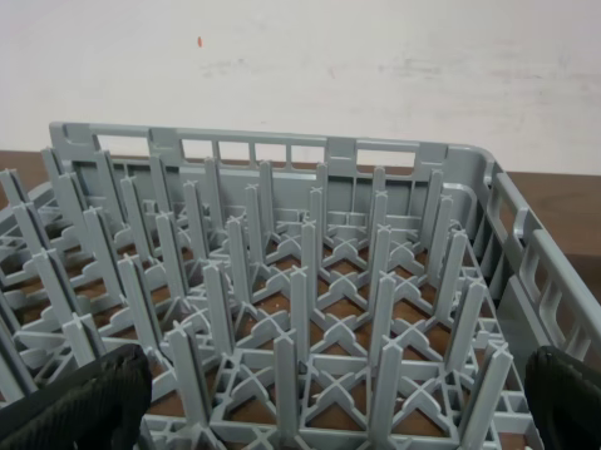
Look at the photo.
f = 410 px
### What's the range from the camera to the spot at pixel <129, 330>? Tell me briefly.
0.325 m, roughly.

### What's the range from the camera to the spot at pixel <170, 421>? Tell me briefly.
0.246 m, roughly.

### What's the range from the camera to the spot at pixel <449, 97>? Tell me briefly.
0.549 m, roughly.

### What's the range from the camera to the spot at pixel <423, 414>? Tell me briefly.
0.251 m, roughly.

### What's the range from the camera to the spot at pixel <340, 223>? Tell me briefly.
0.436 m, roughly.

